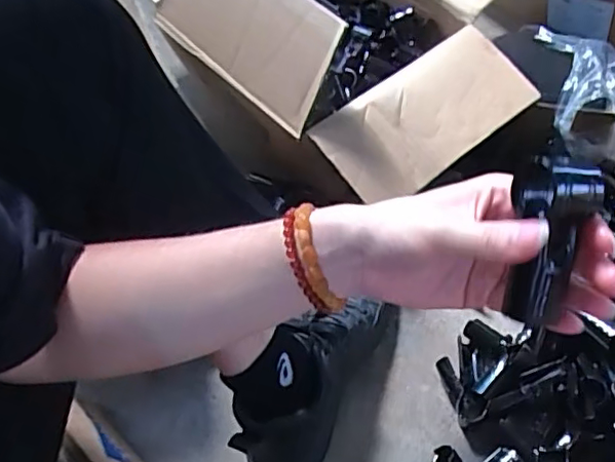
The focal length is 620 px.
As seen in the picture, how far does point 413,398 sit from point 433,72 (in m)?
0.391

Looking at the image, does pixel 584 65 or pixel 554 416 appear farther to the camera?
pixel 584 65

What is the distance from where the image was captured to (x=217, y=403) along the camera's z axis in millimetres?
725

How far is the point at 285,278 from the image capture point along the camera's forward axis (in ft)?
1.214

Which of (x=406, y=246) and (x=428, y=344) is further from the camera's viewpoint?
(x=428, y=344)

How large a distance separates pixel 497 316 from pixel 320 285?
15.12 inches

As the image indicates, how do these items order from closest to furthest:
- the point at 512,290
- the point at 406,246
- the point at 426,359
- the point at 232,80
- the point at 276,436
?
the point at 512,290 → the point at 406,246 → the point at 276,436 → the point at 426,359 → the point at 232,80

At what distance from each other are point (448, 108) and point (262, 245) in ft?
1.423

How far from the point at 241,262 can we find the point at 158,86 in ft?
0.713

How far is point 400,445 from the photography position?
633 millimetres

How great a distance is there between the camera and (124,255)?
16.43 inches

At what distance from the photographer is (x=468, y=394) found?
619mm

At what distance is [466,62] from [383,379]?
0.398 metres

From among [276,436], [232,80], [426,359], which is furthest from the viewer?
[232,80]

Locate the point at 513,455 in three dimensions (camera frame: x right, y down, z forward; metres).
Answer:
(0.206, 0.226, 0.575)

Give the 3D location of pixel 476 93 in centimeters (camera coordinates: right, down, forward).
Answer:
(20.5, -16.4, 72.9)

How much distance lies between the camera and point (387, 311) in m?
0.728

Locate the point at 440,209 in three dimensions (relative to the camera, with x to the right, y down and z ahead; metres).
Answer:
(0.072, -0.011, 0.321)

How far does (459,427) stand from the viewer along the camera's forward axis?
0.626 metres

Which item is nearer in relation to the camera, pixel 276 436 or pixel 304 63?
pixel 276 436

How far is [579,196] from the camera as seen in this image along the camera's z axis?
0.896 feet

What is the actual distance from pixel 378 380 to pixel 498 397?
0.141 metres

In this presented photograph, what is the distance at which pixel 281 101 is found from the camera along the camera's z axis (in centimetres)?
76.5
